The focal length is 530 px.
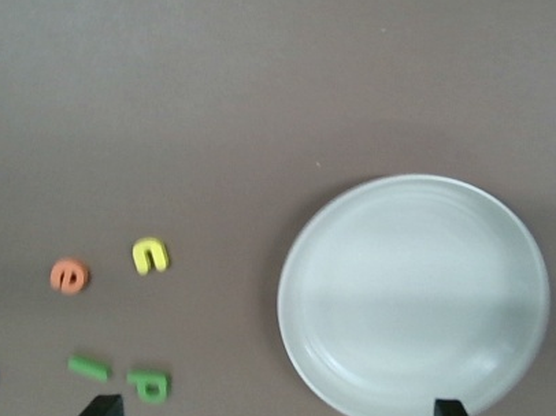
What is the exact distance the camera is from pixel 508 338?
0.395 m

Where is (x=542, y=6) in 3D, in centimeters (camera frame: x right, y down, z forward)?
(18.7, -14.3, 36.1)

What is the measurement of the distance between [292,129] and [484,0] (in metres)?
0.162

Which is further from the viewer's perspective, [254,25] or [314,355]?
[314,355]

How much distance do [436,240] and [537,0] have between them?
0.184 m

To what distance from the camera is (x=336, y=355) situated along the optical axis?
414 mm

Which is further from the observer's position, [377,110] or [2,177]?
[2,177]

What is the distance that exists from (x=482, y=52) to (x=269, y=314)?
25.3cm

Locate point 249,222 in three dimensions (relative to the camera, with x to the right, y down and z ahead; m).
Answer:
(-0.021, 0.011, 0.405)

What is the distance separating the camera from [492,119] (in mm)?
378

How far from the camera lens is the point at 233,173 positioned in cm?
39.9

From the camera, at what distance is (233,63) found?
38.4cm

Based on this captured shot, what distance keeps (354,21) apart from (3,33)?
249 mm

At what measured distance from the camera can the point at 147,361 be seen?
433mm

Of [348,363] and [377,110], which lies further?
[348,363]

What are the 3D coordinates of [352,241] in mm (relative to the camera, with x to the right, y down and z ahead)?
(56, 25, 396)

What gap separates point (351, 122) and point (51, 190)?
0.230 m

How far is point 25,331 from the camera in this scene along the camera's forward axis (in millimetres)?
435

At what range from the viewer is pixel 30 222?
41.7cm

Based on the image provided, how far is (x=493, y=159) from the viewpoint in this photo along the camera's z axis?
15.09 inches

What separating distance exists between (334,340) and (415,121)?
7.04 inches
